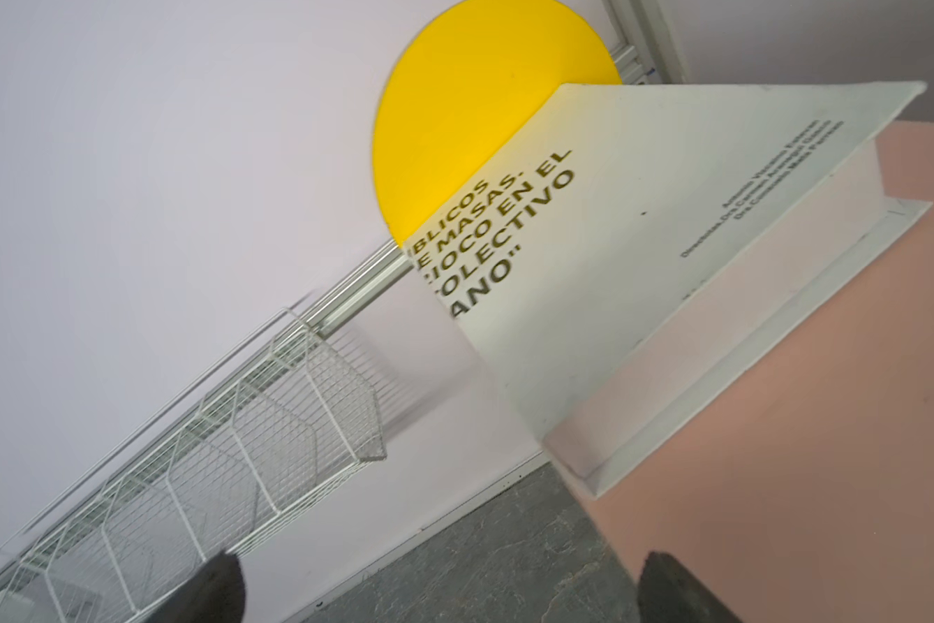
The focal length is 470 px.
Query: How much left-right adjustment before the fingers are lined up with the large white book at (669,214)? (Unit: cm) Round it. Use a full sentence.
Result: The lateral shift required before the jaws line up with the large white book at (669,214) is 9 cm to the right.
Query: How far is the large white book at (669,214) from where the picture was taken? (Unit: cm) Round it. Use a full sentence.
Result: Seen from the camera, the large white book at (669,214) lies at a depth of 18 cm.
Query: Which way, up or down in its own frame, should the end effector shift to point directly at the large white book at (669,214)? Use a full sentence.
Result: To aim directly at the large white book at (669,214), the end effector must shift, in its own frame, up.
